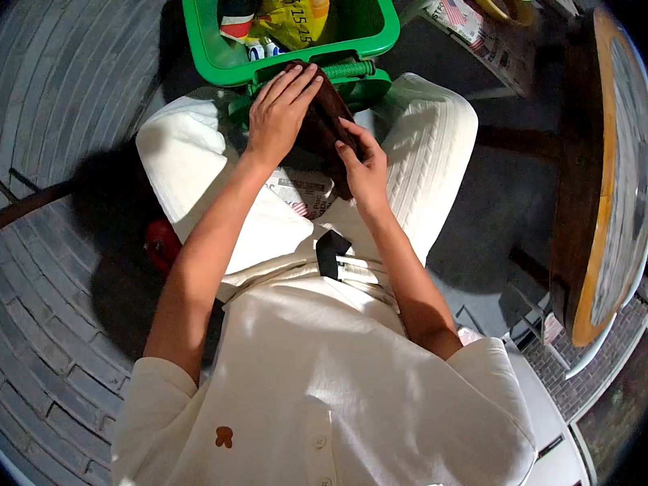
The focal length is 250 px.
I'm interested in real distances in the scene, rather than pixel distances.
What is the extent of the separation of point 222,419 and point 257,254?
32.5 centimetres

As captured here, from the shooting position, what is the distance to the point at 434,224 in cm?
45.9

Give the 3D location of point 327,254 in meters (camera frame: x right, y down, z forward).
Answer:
(0.006, 0.020, 0.419)

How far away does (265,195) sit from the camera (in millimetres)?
460

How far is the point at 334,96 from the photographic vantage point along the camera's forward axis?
0.359 meters

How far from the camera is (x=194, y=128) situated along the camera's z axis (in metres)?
0.387

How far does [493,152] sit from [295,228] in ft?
3.626

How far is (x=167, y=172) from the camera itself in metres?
0.362

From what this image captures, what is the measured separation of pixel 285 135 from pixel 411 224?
10.53 inches

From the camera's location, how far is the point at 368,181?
14.12 inches

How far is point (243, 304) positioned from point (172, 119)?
361mm

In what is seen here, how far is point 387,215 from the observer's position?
1.215 feet

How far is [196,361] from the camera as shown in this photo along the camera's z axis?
0.245 meters

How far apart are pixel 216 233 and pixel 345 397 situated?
0.885 ft

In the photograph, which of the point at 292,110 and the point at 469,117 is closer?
the point at 292,110

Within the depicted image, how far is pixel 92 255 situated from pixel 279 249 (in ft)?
1.965

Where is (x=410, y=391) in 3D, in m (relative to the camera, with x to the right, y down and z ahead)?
(0.096, 0.160, 0.221)

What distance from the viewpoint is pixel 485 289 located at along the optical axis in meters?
1.304

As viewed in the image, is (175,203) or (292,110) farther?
(175,203)

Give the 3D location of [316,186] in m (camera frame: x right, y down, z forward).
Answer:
(-0.017, -0.128, 0.552)
